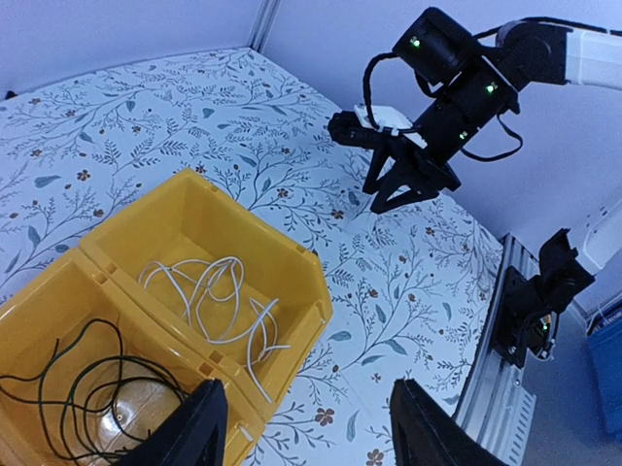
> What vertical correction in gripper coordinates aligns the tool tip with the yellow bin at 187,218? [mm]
down 33
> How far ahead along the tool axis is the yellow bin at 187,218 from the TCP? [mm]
210
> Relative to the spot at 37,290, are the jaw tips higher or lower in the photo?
lower
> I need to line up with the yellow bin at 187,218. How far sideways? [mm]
left 115
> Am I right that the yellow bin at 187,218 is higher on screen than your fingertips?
yes
